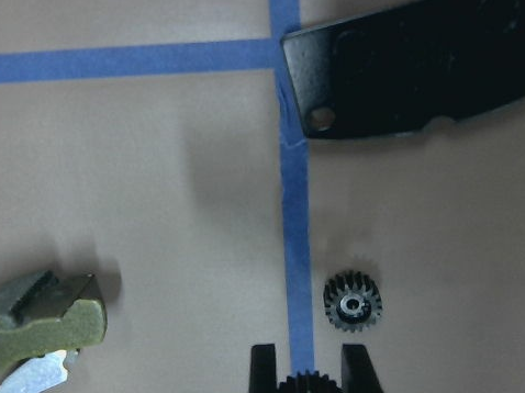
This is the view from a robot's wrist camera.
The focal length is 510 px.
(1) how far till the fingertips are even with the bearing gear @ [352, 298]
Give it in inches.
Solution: That'd be 1.3in.
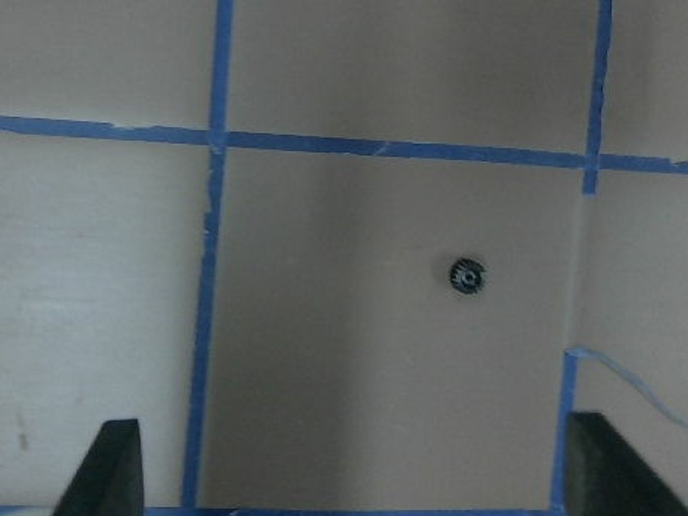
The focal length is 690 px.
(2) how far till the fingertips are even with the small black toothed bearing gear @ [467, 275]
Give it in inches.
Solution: That'd be 11.1in.
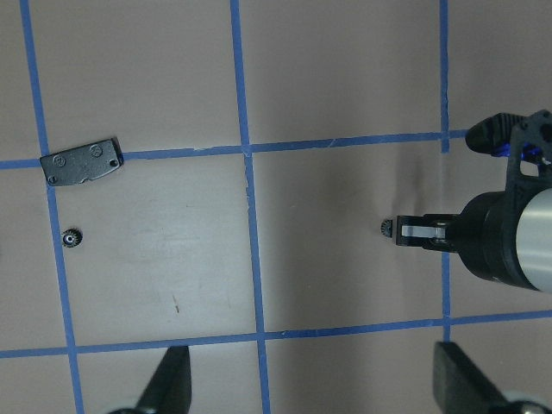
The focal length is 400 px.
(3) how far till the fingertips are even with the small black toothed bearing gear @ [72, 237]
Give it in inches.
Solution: That'd be 12.6in.
